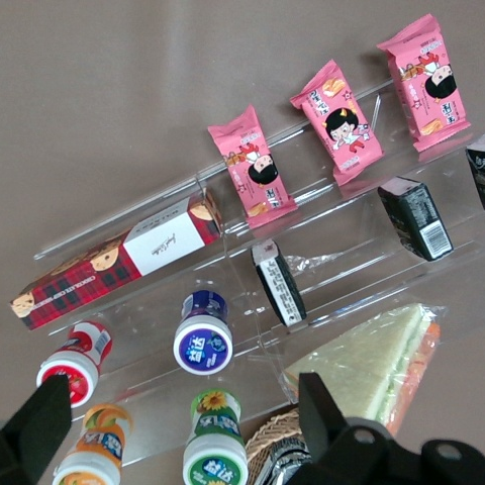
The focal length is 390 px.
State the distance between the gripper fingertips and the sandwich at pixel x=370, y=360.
229 millimeters.

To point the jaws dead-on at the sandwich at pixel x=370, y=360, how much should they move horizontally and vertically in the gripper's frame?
142 millimeters to the right, 68 millimeters down.

